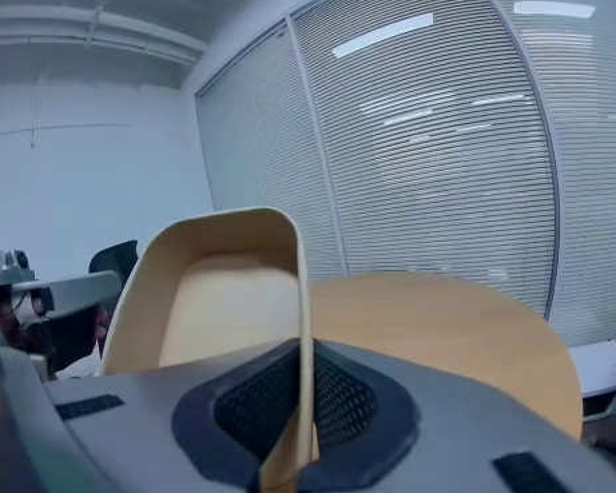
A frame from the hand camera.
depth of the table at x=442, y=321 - 466 millimeters
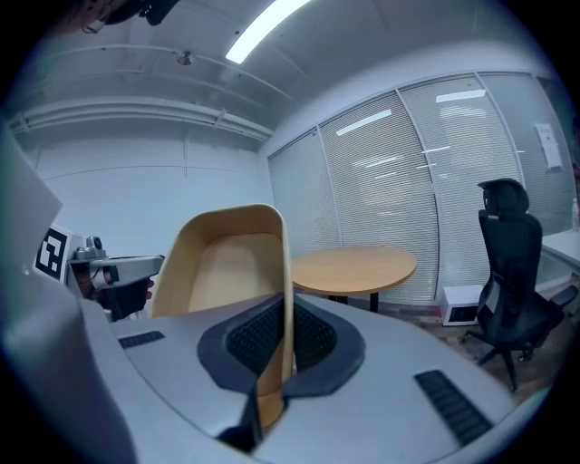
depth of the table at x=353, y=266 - 856 millimeters
